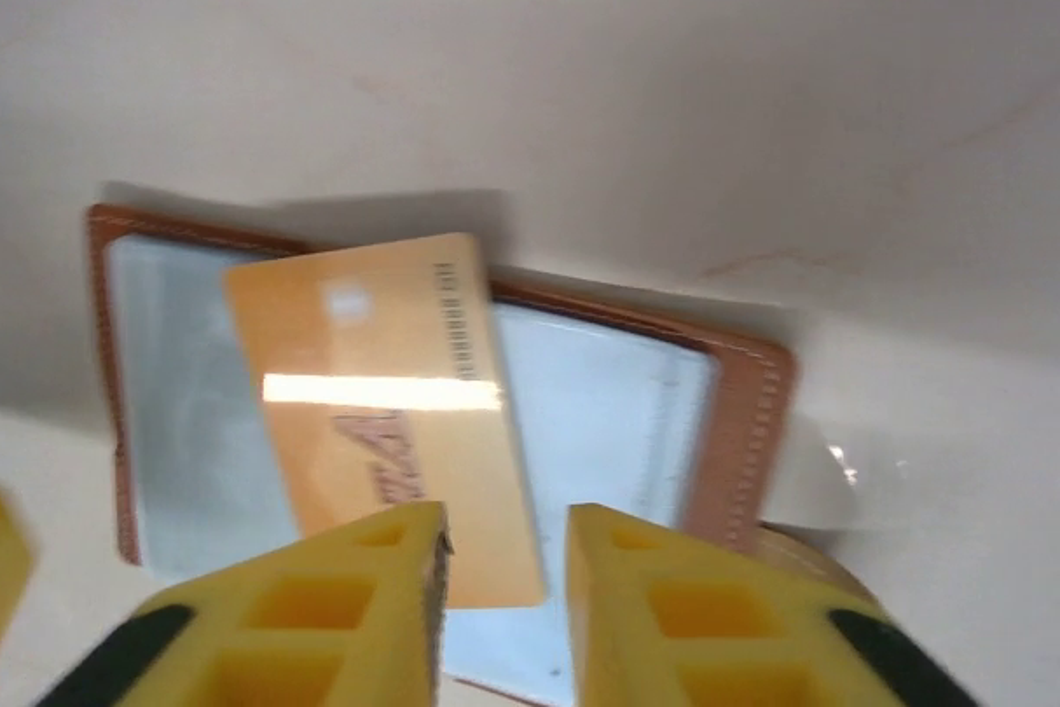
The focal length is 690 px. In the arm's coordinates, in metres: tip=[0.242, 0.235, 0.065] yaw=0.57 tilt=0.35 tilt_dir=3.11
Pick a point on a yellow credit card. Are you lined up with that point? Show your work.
Yellow credit card: at (388, 393)
Going straight down, the gripper lands at: (573, 398)
Offset right in the picture: about -0.037 m
Offset up in the picture: about 0.000 m
Picture right, in the arm's axes = (cos(yaw), sin(yaw)) = (cos(0.57), sin(0.57)) = (0.842, 0.540)
Picture up, in the arm's axes = (-sin(yaw), cos(yaw)) = (-0.540, 0.842)
Move = offset right * picture right + offset up * picture up = -0.037 * (0.842, 0.540) + 0.000 * (-0.540, 0.842) = (-0.031, -0.020) m
Target = tip + move = (0.242, 0.235) + (-0.031, -0.020) = (0.211, 0.215) m
Distance to move = sqrt((-0.031)^2 + (-0.020)^2) = 0.037 m
Lined up (within 0.02 m)? 0.037 >= 0.02, so no
